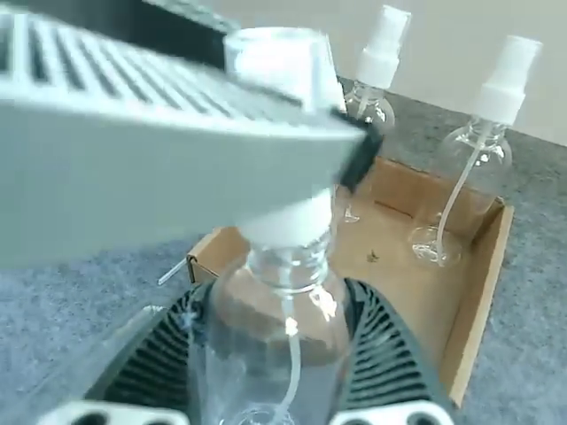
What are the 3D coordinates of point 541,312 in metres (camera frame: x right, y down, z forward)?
(0.160, 0.064, 0.258)

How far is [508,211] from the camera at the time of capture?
26.5cm

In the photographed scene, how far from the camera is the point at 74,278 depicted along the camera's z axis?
256 mm

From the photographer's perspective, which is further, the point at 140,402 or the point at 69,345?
the point at 69,345

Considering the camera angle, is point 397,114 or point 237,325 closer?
point 237,325

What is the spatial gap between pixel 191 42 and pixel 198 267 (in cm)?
15.1

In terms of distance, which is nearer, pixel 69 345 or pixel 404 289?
pixel 69 345

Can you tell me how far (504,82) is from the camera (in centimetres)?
20.4

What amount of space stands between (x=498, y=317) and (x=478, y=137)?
11.5 cm

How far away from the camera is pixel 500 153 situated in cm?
22.2

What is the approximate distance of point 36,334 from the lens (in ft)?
0.746

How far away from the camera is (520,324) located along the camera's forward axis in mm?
251

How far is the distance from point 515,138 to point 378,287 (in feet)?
0.852

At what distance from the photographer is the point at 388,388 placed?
0.081m

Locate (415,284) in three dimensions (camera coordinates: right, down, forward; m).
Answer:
(0.081, 0.048, 0.267)

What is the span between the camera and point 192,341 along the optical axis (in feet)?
0.323

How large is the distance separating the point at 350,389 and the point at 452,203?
185mm
